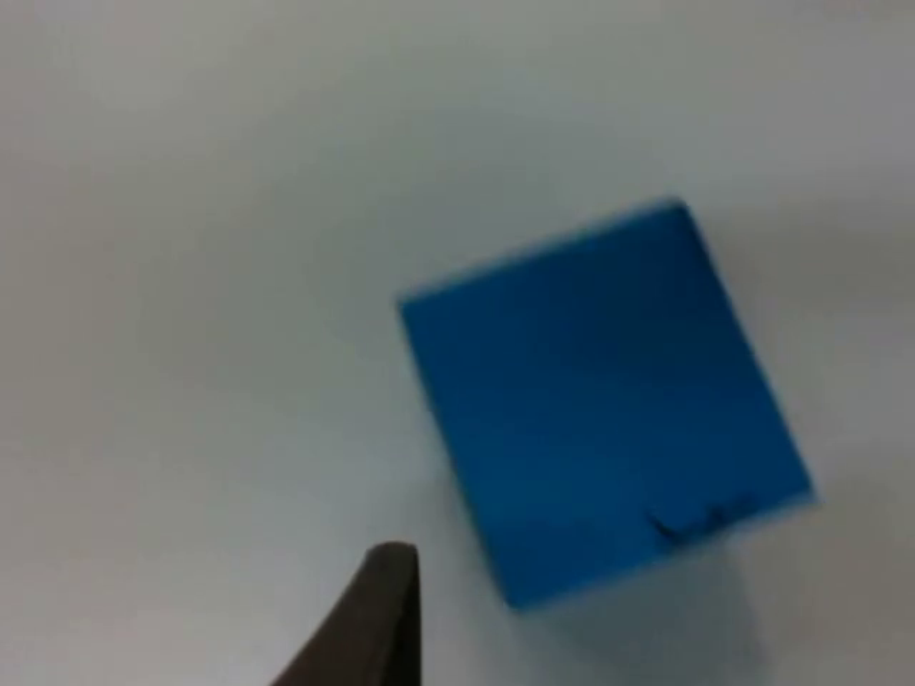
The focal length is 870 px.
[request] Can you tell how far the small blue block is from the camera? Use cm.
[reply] 12.7 cm
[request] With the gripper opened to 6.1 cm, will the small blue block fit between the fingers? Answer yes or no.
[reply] yes
